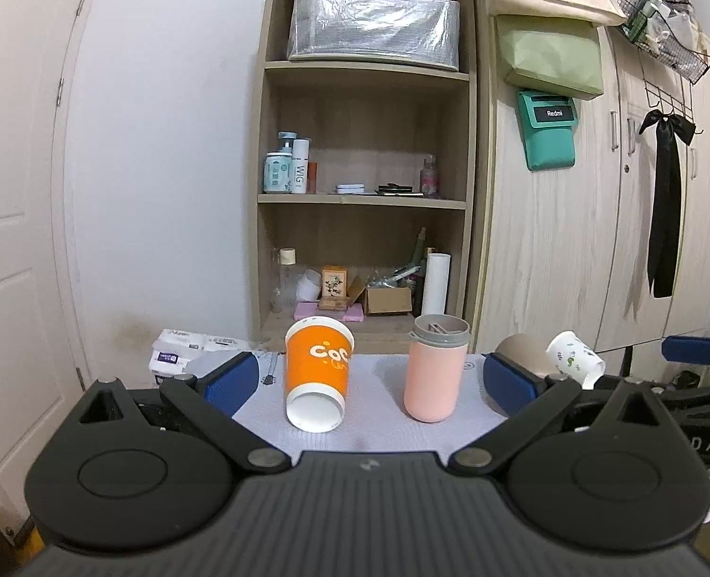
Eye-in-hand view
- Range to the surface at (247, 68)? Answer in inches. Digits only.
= 35.9
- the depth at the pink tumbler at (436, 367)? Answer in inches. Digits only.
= 13.2
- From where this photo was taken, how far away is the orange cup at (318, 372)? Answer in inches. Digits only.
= 13.8
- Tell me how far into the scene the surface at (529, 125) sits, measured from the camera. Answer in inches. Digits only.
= 23.4
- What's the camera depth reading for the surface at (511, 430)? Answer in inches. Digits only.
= 2.6
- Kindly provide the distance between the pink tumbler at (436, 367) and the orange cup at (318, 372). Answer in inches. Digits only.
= 4.7
